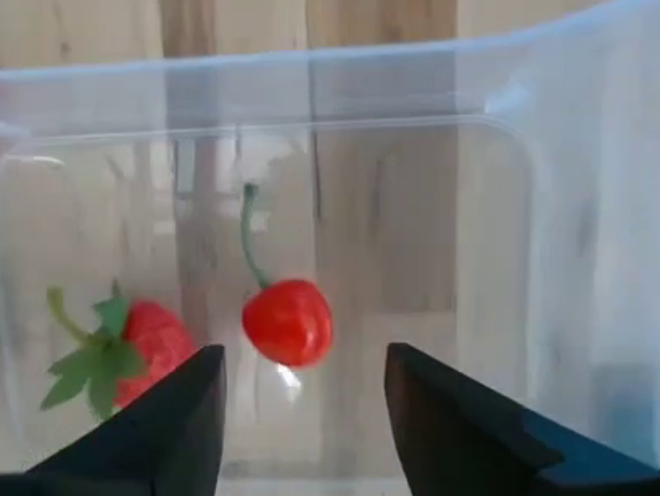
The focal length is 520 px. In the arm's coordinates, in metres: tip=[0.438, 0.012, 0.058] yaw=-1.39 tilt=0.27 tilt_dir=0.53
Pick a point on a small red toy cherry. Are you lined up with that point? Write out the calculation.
Small red toy cherry: pixel (287, 321)
Where the gripper would land: (314, 320)
Offset right in the image ≈ -0.008 m
Offset up in the image ≈ -0.001 m
Image right, in the arm's axes = (cos(yaw), sin(yaw)) = (cos(-1.39), sin(-1.39)) = (0.180, -0.984)
Image up, in the arm's axes = (-sin(yaw), cos(yaw)) = (0.984, 0.180)
Move = offset right · image right + offset up · image up = -0.008 · (0.180, -0.984) + (-0.001) · (0.984, 0.180) = (-0.002, 0.008) m
Goal = tip + move = (0.438, 0.012) + (-0.002, 0.008) = (0.436, 0.020) m
Length of the move = √((-0.002)² + 0.008²) = 0.008 m
Lined up (within 0.02 m)? 0.008 < 0.02, so yes
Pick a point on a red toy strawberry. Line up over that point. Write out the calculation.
Red toy strawberry: pixel (153, 347)
Where the gripper would land: (314, 320)
Offset right in the image ≈ -0.051 m
Offset up in the image ≈ -0.010 m
Image right, in the arm's axes = (cos(yaw), sin(yaw)) = (cos(-1.39), sin(-1.39)) = (0.180, -0.984)
Image up, in the arm's axes = (-sin(yaw), cos(yaw)) = (0.984, 0.180)
Move = offset right · image right + offset up · image up = -0.051 · (0.180, -0.984) + (-0.010) · (0.984, 0.180) = (-0.019, 0.048) m
Goal = tip + move = (0.438, 0.012) + (-0.019, 0.048) = (0.419, 0.060) m
Length of the move = √((-0.019)² + 0.048²) = 0.052 m
Lined up to begin with (within 0.02 m)? 0.052 ≥ 0.02, so no
